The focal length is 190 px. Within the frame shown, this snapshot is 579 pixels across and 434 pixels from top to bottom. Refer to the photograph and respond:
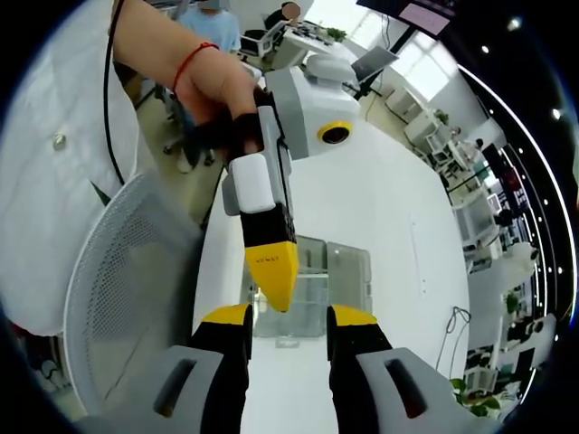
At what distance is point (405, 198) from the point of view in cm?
59.2

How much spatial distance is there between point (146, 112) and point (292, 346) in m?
1.881

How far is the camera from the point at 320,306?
282 millimetres

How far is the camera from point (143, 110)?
1.090 meters

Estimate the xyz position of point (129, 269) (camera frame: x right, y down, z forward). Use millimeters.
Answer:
(-178, 54, 152)

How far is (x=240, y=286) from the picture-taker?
28.0 cm

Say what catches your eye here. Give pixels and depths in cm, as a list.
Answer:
- box [348, 271]: 34.1 cm

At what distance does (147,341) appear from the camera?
0.491 ft

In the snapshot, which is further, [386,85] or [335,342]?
[386,85]

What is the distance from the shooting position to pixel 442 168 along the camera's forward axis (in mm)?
2597

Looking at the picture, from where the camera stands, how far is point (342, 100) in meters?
0.111

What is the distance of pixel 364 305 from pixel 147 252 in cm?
36.6

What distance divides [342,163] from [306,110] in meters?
0.429

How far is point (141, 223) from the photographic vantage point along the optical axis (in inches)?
6.32

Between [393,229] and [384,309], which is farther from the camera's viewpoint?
[393,229]

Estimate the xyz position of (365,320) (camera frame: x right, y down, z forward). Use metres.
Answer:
(0.037, 0.049, 0.081)

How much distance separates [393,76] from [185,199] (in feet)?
16.761

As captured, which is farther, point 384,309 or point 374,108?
point 374,108
